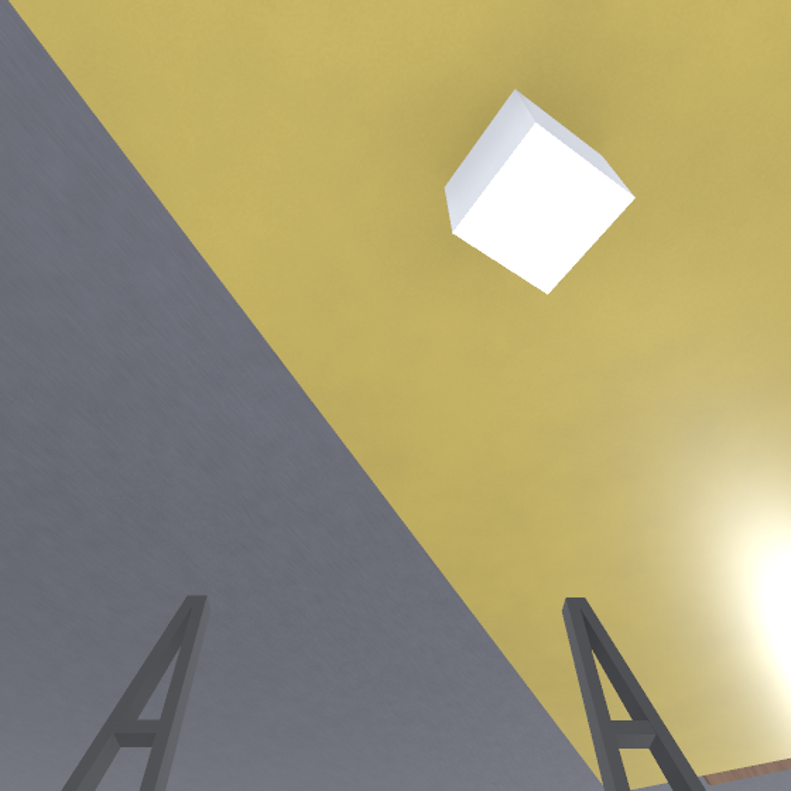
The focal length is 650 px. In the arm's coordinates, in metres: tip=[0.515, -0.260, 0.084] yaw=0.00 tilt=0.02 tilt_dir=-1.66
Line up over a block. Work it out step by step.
Block: pixel (533, 194)
Spot straight below the gripper: (388, 330)
Gap right in the image ≈ 0.032 m
Gap up in the image ≈ 0.056 m
Image right, in the arm's axes = (cos(yaw), sin(yaw)) = (cos(0.00), sin(0.00)) = (1.000, 0.000)
Image up, in the arm's axes = (-sin(yaw), cos(yaw)) = (0.000, 1.000)
Move = gap right × image right + gap up × image up = 0.032 × (1.000, 0.000) + 0.056 × (0.000, 1.000) = (0.032, 0.056) m
Target = tip + move = (0.515, -0.260) + (0.032, 0.056) = (0.547, -0.204) m
Distance to move = √(0.032² + 0.056²) = 0.064 m
Lined up to begin with (within 0.02 m)? 0.064 ≥ 0.02, so no
